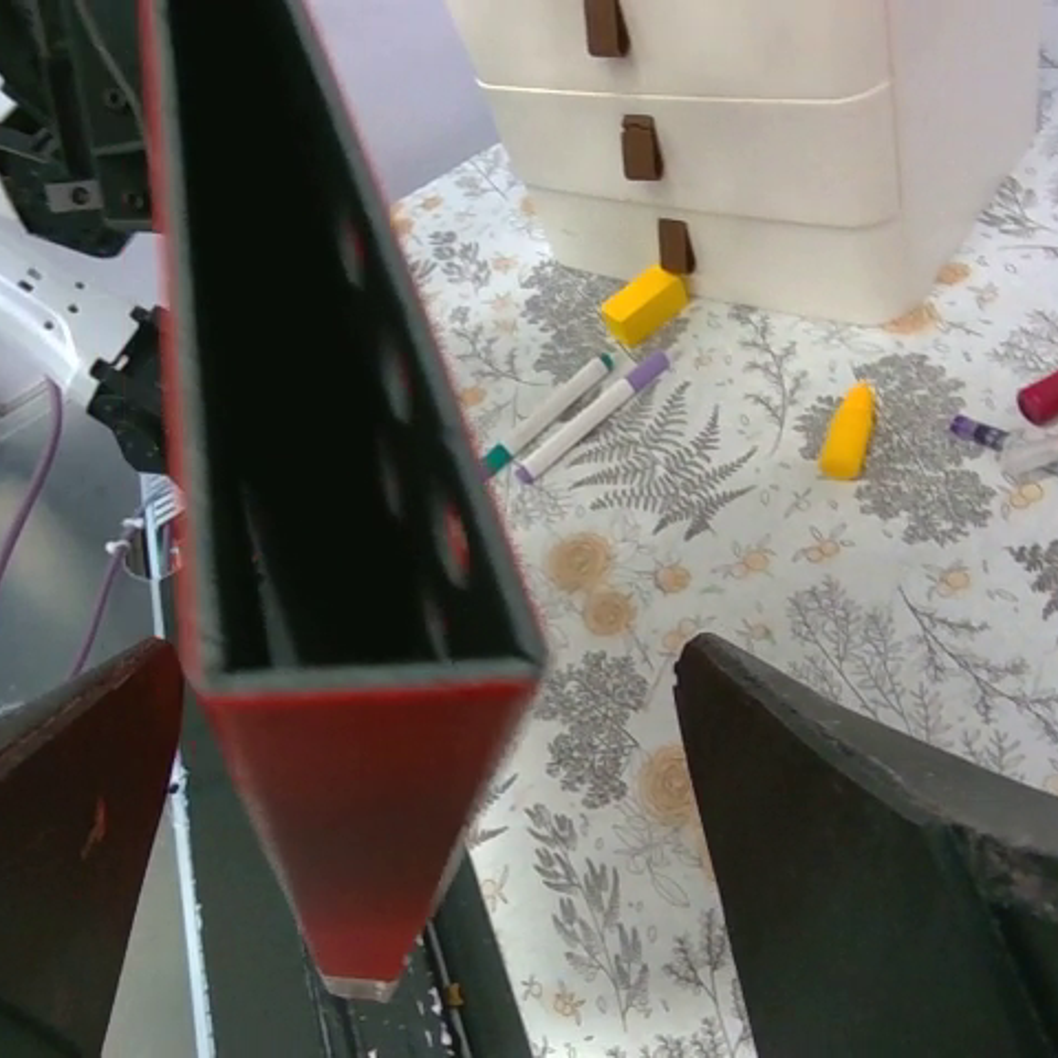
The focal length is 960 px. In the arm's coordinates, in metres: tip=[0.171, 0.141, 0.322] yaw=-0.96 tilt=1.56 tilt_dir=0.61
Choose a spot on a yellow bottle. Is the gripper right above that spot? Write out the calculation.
Yellow bottle: at (849, 428)
Going straight down, the gripper lands at: (772, 1052)
Error right in the image ≈ 0.106 m
Error up in the image ≈ 0.285 m
Image right, in the arm's axes = (cos(yaw), sin(yaw)) = (cos(-0.96), sin(-0.96)) = (0.574, -0.819)
Image up, in the arm's axes = (-sin(yaw), cos(yaw)) = (0.819, 0.574)
Move = error right * image right + error up * image up = 0.106 * (0.574, -0.819) + 0.285 * (0.819, 0.574) = (0.294, 0.077) m
Target = tip + move = (0.171, 0.141) + (0.294, 0.077) = (0.465, 0.218) m
Length of the move = sqrt(0.294^2 + 0.077^2) = 0.304 m
Lined up (within 0.02 m)? 0.304 >= 0.02, so no
